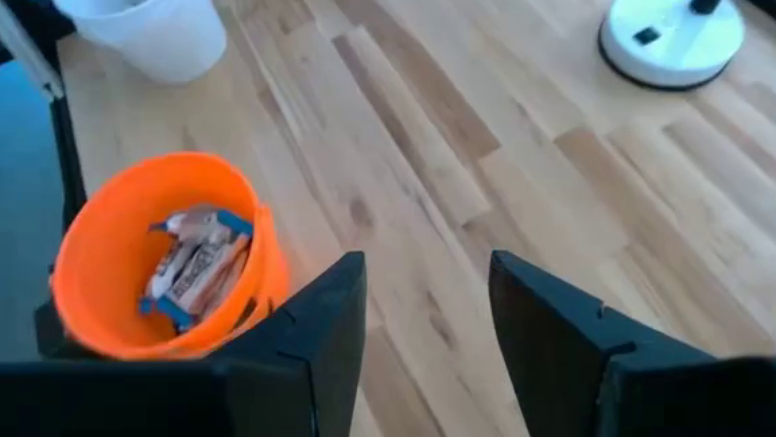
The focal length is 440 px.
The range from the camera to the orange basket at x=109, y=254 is 33.4 cm.
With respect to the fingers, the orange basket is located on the left.
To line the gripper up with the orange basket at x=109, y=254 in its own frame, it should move 22.9 cm left and 10.5 cm down.
